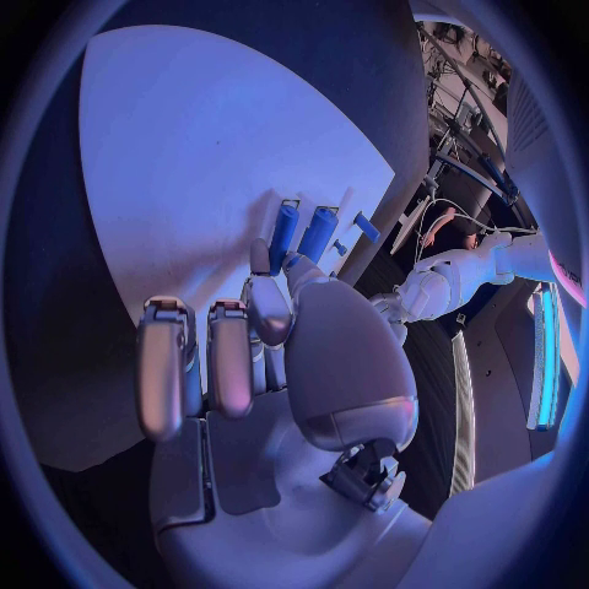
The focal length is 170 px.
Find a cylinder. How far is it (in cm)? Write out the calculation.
Location: (315, 238)
Endpoints: (307, 228), (327, 238)
Apparent size = √((327 − 307)² + (238 − 228)²) = 22 px
Actual size ≈ 2.0 cm
Distance from the camera = focal length × actual size / apparent size = 170 × 2.0 / 22 = 15.5 cm
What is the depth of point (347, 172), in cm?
15.3
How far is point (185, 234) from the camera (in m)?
0.087
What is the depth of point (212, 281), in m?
0.127
